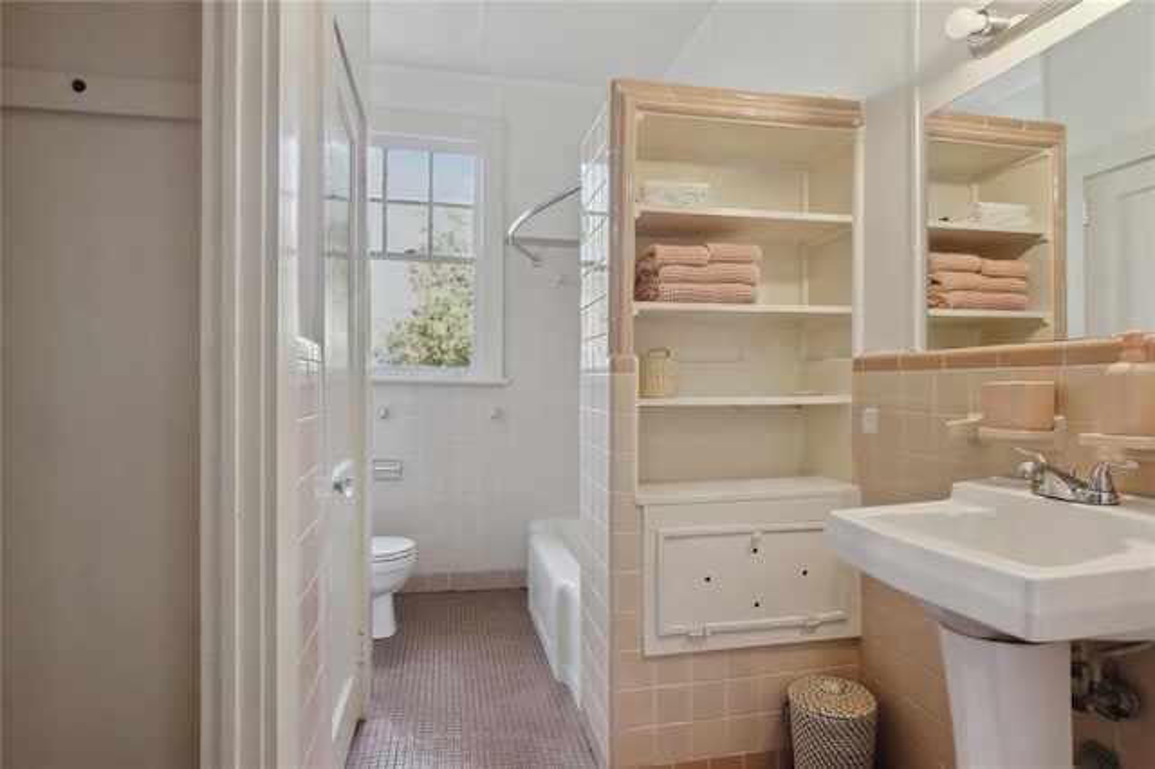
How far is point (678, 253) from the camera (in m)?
1.80
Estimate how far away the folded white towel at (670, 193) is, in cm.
180.9
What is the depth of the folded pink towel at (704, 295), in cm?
181.1
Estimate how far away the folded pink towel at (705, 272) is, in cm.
181.4
